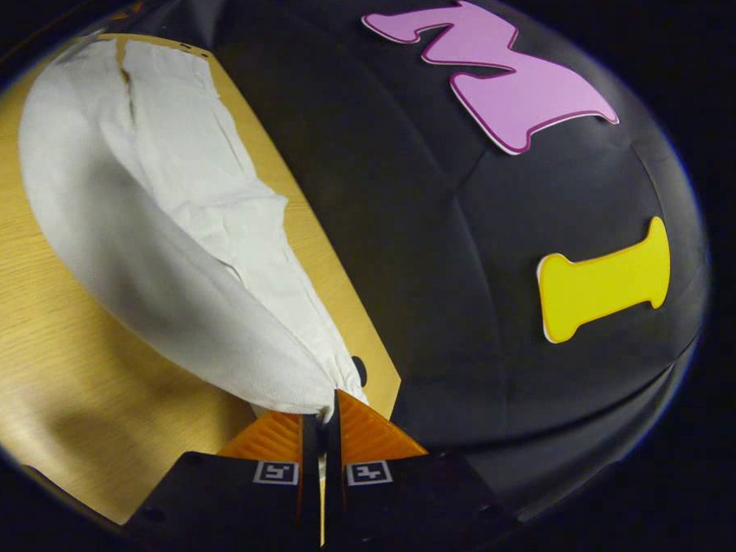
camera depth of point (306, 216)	0.44 m
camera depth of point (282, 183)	0.41 m
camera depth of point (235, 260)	0.24 m
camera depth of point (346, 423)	0.09 m
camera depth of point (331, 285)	0.42 m
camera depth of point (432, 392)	0.49 m
